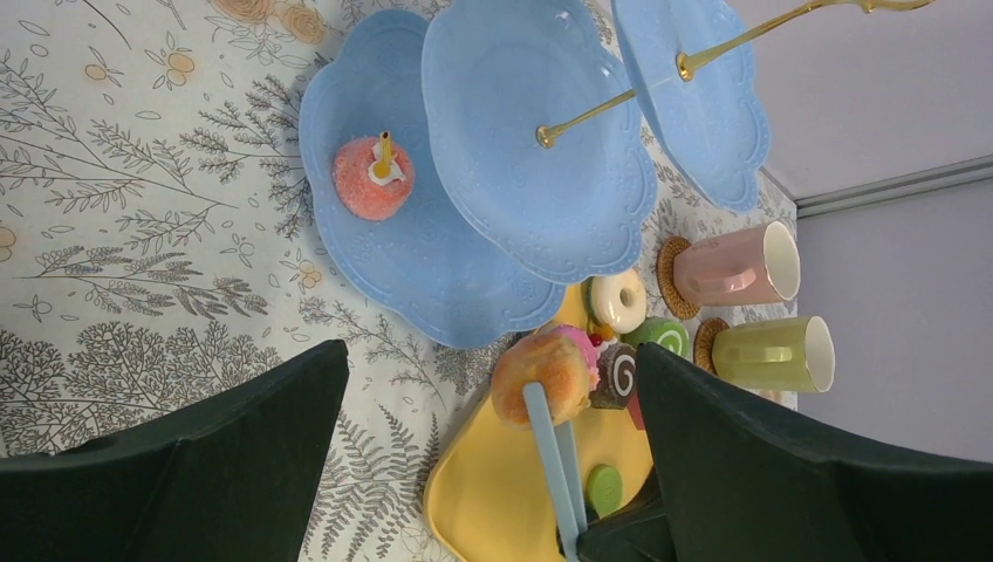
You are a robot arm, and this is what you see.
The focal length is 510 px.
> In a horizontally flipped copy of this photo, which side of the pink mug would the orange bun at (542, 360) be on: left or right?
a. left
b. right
b. right
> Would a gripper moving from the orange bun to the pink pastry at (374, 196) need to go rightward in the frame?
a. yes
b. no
b. no
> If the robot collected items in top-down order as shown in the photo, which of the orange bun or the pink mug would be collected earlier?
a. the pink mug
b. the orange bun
a. the pink mug
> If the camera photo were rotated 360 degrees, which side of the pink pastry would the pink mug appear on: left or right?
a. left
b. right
b. right
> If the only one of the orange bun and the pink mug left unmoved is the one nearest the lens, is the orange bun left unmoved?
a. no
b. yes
b. yes
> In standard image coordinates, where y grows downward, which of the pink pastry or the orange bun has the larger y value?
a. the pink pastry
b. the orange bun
b. the orange bun
